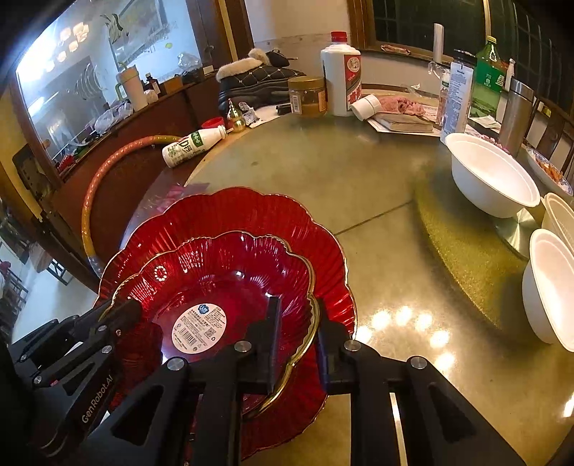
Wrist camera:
Query: How far away does pixel (198, 264) sit from the point where this was shot? Answer in centimeters. Answer in JSON.
Result: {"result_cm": 17.8}
Query: The round counter near (358, 172) is how far from the camera? Answer in centimeters. Answer in JSON.
Result: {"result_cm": 30.1}
Query: Can you estimate how far pixel (288, 112) is from the round counter near (358, 172)? Answer in centimeters. Answer in JSON.
Result: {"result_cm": 30.3}
Query: Please compute the straight-line distance between pixel (198, 264) and pixel (245, 84). Answer in centimeters. Answer in JSON.
Result: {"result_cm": 51.9}
Query: Camera-to-pixel (245, 84) range? Answer in centimeters. Answer in JSON.
Result: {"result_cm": 45.2}
Query: Tell me how far into the scene pixel (187, 227) sits, measured from the camera. Answer in centimeters. Answer in JSON.
Result: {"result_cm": 18.4}
Query: Looking at this photo, what's the depth of pixel (288, 112)? Answer in centimeters. Answer in JSON.
Result: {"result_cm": 47.4}
Query: How far off is pixel (196, 154) from whoever took this picture? Answer in centimeters. Answer in JSON.
Result: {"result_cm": 41.0}
